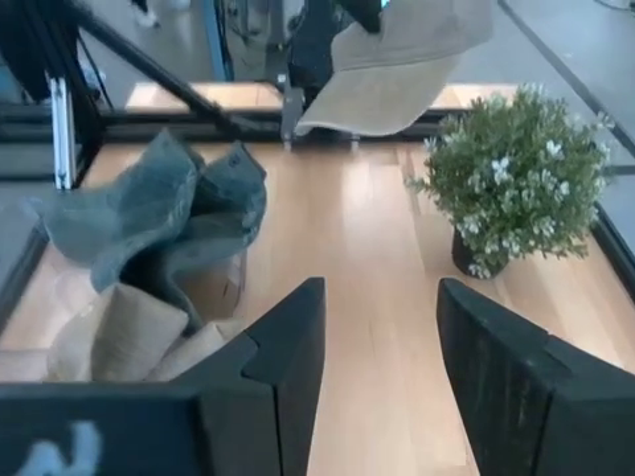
distance from camera to the plant at (517, 167)?
38.0 cm
I'd like the distance from the camera to pixel (483, 282).
51.4 cm
Camera-to-pixel (519, 165) range?
38.0 cm
From where this photo was taken, how far away is pixel (589, 35)?
312.8 cm
Which one is closer up, pixel (465, 154) or pixel (593, 296)?
Pixel (465, 154)
Now find how far pixel (102, 221) is from the plant at (517, 167).
44.0 cm
Estimate the camera's range to pixel (35, 239).
56.3 cm
